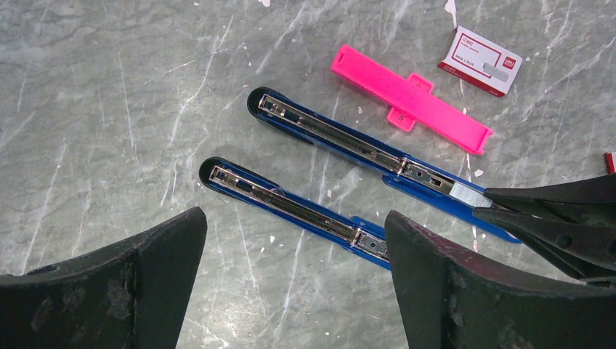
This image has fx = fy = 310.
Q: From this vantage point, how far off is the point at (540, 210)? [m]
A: 0.217
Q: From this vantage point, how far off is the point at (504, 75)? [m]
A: 0.288
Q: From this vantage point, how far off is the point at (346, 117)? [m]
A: 0.293
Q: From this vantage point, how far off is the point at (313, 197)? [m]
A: 0.291
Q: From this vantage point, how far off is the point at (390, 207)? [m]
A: 0.294
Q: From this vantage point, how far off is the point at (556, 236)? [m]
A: 0.185
